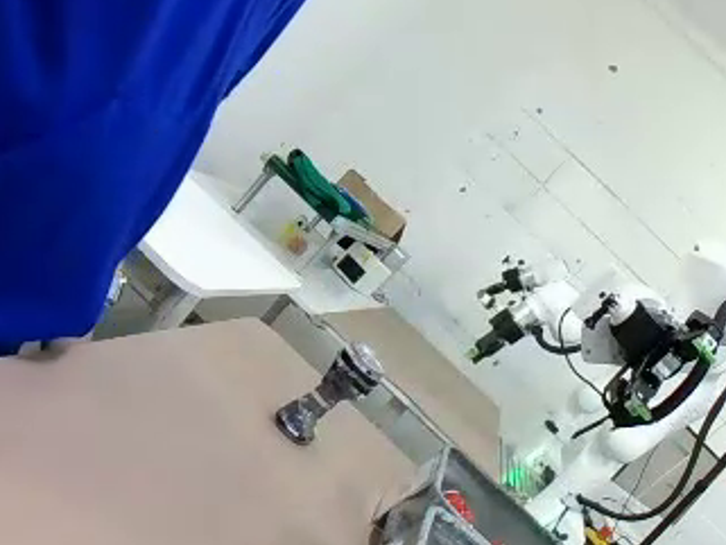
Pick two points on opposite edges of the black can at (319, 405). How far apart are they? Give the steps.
Actual size ≈ 13.0 cm
Edge pixels: (287, 437), (372, 355)
Size in the image = √((372 - 287)² + (437 - 355)²) = 118 px
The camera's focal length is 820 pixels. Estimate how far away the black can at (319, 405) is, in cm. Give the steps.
Depth = focal length × actual size / size in the image = 820 × 13.0 / 118 = 90.3 cm
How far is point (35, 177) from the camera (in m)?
0.471
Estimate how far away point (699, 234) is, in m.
3.617
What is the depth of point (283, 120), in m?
3.305
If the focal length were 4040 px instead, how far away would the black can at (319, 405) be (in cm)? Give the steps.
Depth = focal length × actual size / size in the image = 4040 × 13.0 / 118 = 445.1 cm
